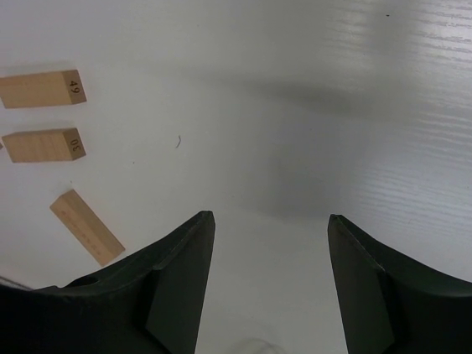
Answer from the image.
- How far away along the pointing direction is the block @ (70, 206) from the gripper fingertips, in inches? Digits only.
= 3.6
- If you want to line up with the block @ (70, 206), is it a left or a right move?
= left
